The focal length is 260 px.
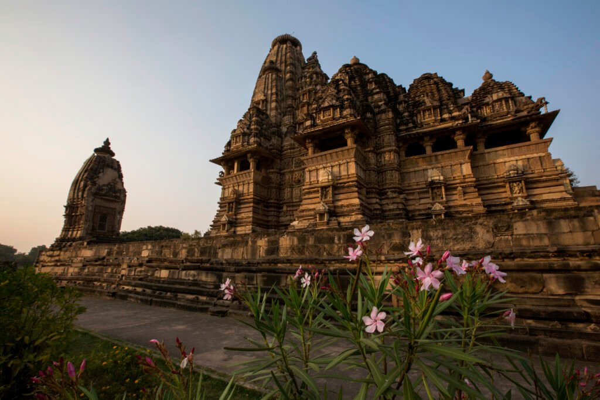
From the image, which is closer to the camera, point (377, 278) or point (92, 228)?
point (377, 278)

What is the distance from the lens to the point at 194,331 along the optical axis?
4.96 m

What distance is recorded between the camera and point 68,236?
62.4 ft

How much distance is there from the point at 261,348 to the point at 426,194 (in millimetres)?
15126

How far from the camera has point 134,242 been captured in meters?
12.9

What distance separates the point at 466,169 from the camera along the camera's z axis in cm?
1367

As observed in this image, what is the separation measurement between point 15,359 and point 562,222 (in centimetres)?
790

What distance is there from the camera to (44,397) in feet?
3.87

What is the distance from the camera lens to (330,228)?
7109 millimetres

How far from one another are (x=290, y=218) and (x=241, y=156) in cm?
625

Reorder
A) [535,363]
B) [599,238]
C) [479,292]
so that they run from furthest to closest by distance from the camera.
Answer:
[599,238] → [535,363] → [479,292]

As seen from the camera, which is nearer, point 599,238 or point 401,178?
point 599,238

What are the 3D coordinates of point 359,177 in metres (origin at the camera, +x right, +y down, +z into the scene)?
(3.25, -1.25, 14.16)

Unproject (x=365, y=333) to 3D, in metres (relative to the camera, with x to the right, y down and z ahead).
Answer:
(0.43, 0.87, 1.69)

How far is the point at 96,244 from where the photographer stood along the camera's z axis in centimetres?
1648

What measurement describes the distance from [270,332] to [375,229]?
5256mm

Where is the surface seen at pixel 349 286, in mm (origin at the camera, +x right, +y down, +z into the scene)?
(324, 563, 1694)

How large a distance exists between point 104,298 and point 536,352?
40.4 feet

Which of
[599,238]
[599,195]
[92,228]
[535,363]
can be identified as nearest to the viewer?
[535,363]

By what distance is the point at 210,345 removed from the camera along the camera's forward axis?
13.4 feet

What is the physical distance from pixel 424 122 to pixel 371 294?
56.0ft

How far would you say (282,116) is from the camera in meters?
23.7

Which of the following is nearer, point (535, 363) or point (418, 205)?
point (535, 363)
